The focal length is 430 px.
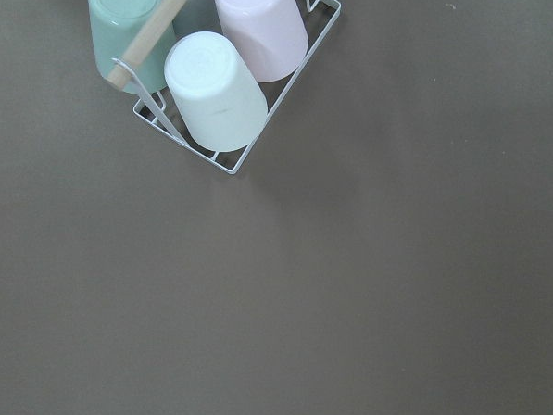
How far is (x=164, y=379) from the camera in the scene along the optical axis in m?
0.441

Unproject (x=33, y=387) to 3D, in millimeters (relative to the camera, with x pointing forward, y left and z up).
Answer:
(445, 252, -187)

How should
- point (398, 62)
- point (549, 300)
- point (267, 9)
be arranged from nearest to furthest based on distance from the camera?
1. point (267, 9)
2. point (549, 300)
3. point (398, 62)

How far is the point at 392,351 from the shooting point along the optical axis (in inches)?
17.18

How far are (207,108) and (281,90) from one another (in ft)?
0.568

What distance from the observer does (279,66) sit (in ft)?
1.256

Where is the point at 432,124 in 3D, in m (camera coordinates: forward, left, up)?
(0.473, -0.171, 0.091)

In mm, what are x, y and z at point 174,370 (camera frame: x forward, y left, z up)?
(442, 105, -167)

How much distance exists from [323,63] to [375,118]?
0.086 m

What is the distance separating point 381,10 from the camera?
1.630 feet

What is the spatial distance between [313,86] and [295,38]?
114 mm

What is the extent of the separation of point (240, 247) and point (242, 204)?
4.7cm

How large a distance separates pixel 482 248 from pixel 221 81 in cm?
31.8

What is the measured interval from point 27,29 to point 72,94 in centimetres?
10.3

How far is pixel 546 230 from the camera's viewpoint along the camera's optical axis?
44.9cm

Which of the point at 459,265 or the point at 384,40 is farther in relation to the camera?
the point at 384,40

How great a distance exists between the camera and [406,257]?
45.1 cm

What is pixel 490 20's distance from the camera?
48.9 cm

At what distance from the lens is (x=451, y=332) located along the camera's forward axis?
17.20 inches

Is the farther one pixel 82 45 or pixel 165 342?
pixel 82 45

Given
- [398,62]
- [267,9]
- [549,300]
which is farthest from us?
[398,62]

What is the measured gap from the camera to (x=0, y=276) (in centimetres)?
46.6
